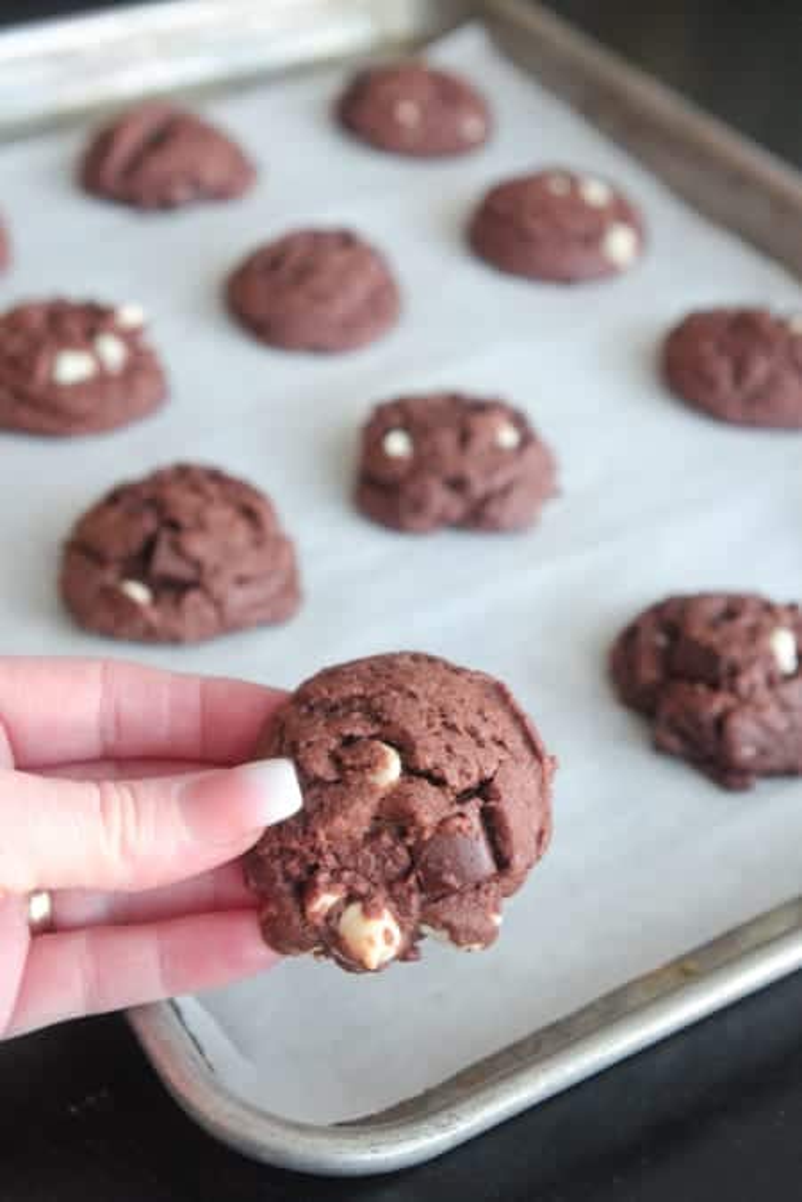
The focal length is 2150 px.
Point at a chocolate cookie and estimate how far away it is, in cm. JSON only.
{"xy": [400, 811], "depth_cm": 34.1}
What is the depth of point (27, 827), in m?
0.321
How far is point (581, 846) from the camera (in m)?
0.420
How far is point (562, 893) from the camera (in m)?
0.409
